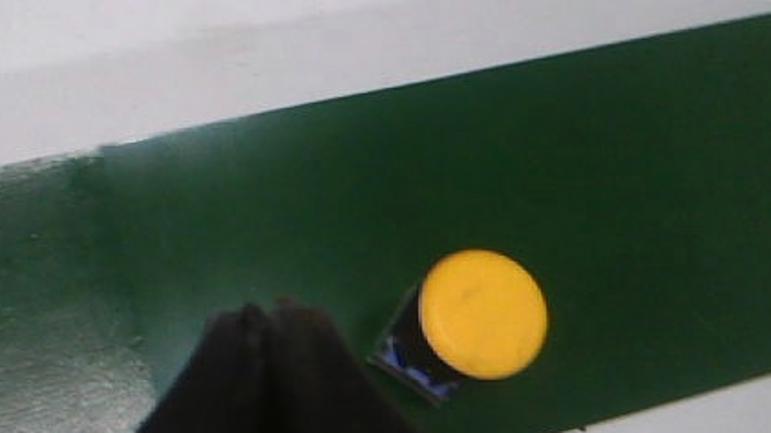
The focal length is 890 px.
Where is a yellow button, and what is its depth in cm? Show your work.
Location: (481, 306)
Edge pixels: (421, 315), (547, 315)
Apparent size = 547 − 421 = 126 px
Real size ≈ 4.0 cm
Depth = focal length × real size ÷ apparent size = 890 × 4.0 ÷ 126 = 28.3 cm
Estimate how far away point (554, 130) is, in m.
0.365
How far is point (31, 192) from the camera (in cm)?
33.6
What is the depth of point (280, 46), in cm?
44.3
